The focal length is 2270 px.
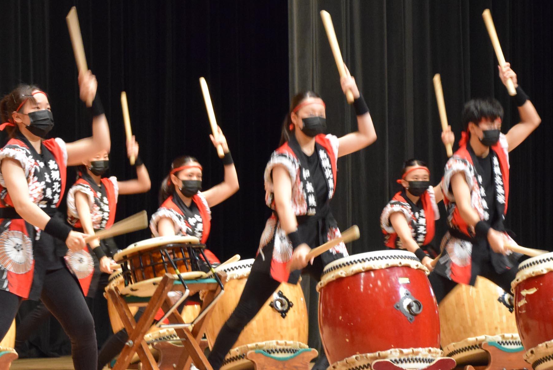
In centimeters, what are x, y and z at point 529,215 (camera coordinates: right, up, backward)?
(175, -21, -1563)

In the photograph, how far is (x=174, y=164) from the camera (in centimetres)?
1192

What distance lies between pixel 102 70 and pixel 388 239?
414cm

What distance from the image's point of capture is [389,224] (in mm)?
12502

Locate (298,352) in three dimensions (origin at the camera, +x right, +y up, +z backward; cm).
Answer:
(10, -78, -1062)

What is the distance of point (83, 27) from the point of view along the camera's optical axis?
16.2 m

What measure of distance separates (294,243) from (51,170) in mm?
1301

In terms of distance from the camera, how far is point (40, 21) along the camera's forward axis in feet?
50.8

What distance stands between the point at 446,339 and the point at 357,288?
120 inches

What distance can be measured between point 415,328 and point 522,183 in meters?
7.69

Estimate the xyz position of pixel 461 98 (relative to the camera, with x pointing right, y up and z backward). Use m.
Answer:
(1.20, 0.56, -14.72)

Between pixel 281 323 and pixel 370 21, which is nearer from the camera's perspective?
pixel 281 323

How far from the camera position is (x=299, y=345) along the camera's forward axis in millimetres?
10656

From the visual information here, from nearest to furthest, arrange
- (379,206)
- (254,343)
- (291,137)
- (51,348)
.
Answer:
(291,137), (254,343), (379,206), (51,348)

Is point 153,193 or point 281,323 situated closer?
point 281,323

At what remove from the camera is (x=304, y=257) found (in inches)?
316

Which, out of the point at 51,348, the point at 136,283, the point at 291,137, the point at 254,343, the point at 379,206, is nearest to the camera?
the point at 136,283

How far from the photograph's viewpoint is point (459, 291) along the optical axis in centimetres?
1079

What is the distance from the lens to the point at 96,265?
40.0ft

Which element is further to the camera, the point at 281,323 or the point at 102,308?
the point at 102,308

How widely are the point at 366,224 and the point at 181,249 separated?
20.2ft

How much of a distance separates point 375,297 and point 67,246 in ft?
4.95

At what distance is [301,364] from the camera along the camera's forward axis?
1063cm
